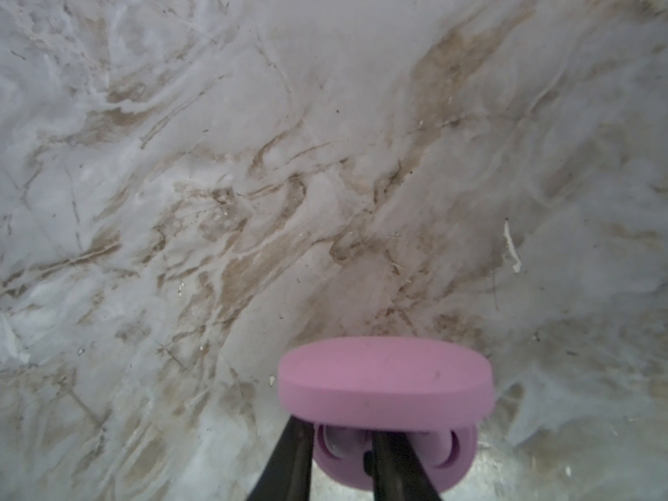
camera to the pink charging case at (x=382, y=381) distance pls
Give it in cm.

about 6.4 cm

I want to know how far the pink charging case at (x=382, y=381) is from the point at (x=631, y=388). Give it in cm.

about 10.0 cm

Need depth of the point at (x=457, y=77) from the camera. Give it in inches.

about 4.4 in

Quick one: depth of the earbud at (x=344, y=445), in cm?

about 9.6 cm

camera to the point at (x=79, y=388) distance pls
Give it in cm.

about 14.6 cm

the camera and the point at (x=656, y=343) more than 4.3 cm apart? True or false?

true

